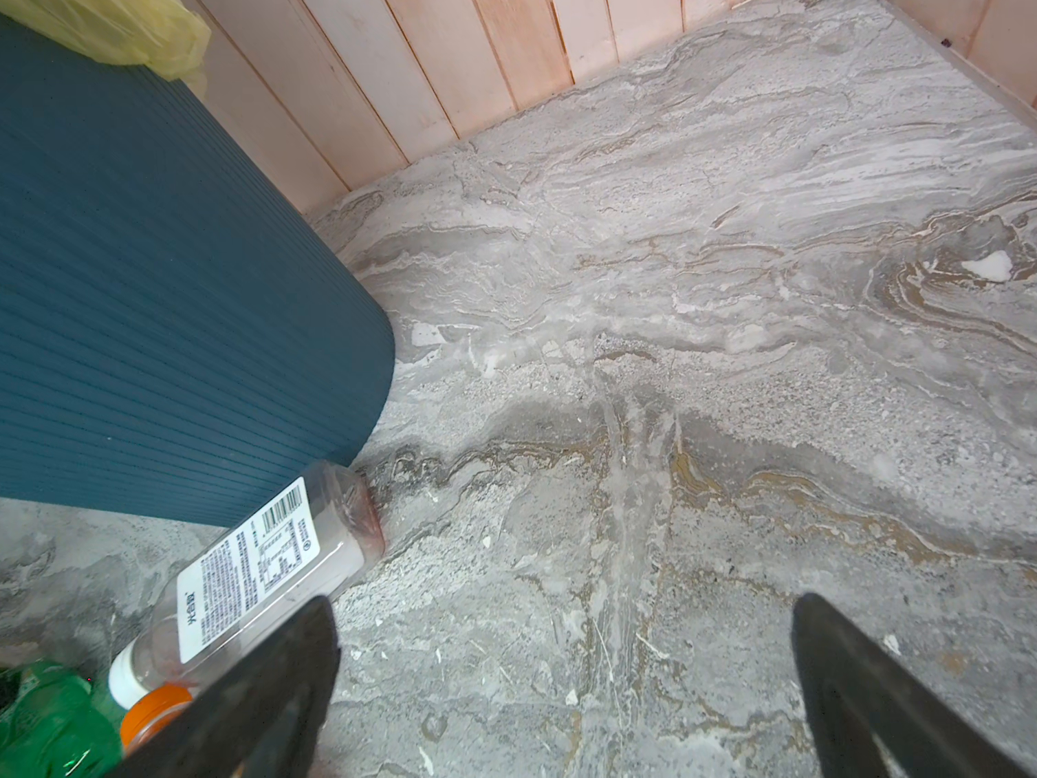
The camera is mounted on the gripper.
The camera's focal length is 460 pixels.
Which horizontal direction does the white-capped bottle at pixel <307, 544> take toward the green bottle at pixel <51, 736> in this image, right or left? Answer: left
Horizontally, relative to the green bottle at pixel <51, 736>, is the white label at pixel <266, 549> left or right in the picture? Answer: right
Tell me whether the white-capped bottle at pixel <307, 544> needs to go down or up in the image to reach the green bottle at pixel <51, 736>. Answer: down
